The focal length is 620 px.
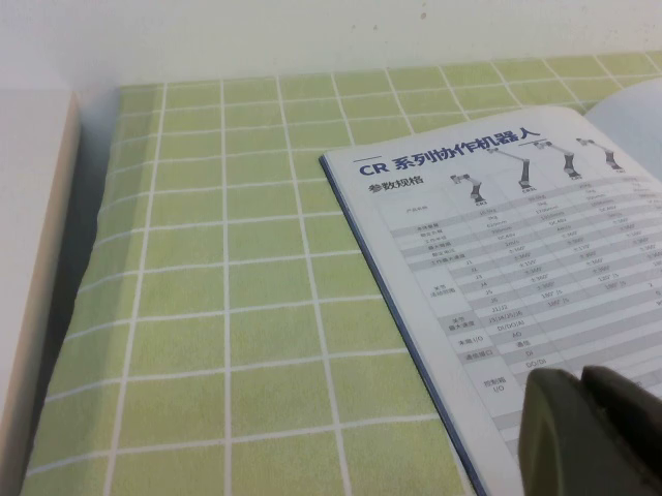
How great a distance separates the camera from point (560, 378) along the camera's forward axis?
10.5 centimetres

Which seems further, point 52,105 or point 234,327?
point 52,105

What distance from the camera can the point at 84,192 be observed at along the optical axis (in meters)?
0.635

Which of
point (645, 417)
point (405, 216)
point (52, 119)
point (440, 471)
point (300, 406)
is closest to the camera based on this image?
point (645, 417)

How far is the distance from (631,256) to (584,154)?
0.395 feet

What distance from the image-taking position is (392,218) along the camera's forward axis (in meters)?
0.415

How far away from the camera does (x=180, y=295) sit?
1.178ft

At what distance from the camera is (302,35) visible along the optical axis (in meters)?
0.579

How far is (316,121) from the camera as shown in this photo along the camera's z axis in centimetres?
52.6

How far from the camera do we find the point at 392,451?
28.0cm

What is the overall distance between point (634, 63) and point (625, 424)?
0.621m

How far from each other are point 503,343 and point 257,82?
1.206 feet

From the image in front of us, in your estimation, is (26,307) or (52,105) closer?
(26,307)

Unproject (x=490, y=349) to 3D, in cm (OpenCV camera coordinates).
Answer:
(8.4, 4.8, 32.5)

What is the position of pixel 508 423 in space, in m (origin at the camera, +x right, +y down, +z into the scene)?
(0.083, 0.077, 0.291)

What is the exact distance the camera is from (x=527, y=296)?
0.356m

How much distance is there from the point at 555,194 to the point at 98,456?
0.328 m

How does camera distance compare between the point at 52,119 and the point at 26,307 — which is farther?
the point at 52,119

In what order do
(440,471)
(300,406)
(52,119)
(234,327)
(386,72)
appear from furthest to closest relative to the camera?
(386,72)
(52,119)
(234,327)
(300,406)
(440,471)

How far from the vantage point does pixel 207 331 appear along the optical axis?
33.7 centimetres

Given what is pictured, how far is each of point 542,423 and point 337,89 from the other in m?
0.508

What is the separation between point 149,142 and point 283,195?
0.135 meters

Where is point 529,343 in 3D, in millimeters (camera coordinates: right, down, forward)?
(105, 45, 329)
